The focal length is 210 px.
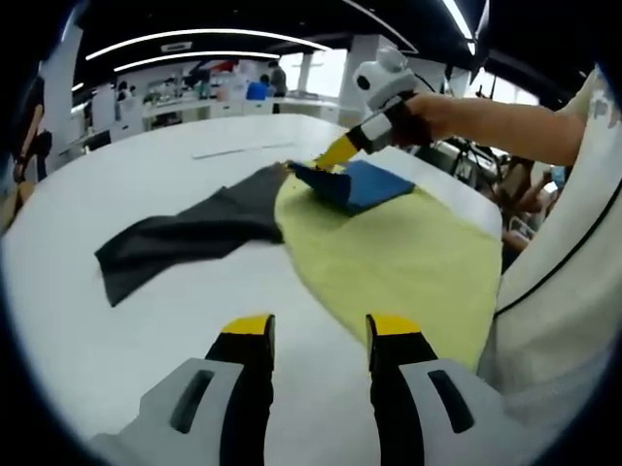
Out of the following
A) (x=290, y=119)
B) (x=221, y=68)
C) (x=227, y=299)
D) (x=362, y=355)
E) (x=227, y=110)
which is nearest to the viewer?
(x=362, y=355)

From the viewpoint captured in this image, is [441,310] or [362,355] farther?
[441,310]

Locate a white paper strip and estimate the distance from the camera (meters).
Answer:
(243, 149), 0.454 meters

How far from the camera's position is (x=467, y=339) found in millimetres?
145

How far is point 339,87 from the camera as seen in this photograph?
409.5 centimetres

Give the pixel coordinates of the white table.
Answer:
[146,320]

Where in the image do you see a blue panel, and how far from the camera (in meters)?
[374, 184], 0.378 meters

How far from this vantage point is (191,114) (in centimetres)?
331.4

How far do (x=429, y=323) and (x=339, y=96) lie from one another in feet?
15.711

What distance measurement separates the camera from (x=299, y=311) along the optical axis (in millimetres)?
164

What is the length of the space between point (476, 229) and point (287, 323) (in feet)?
1.299

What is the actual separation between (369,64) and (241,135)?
493 millimetres

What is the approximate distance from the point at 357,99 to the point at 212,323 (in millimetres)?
4456

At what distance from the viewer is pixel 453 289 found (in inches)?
7.86

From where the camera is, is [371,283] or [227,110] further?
[227,110]

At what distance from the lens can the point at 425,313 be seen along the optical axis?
0.172 m

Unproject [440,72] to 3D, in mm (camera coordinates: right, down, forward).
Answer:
(2556, -3311, 2836)

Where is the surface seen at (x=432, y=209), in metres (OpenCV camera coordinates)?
(0.222, -0.038, 0.361)

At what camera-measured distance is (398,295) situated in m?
0.187

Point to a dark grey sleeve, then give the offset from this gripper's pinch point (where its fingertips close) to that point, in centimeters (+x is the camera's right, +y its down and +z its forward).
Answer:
(194, 238), offset (-13.4, -4.0, 7.0)

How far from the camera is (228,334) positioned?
0.079 meters
